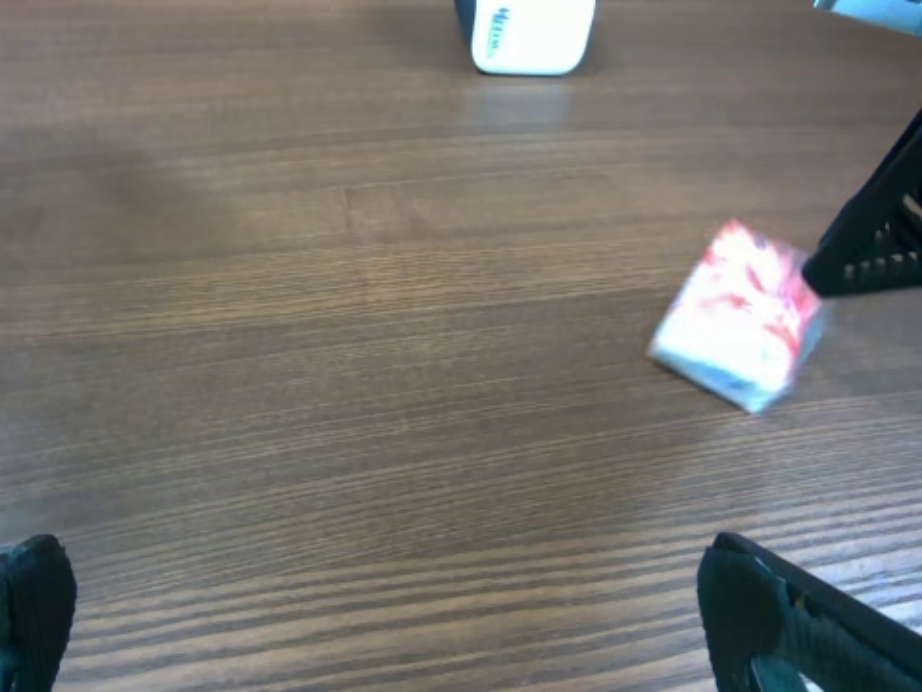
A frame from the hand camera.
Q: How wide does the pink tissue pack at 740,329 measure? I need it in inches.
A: 2.5 in
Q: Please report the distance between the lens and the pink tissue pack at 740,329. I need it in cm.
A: 27.5 cm
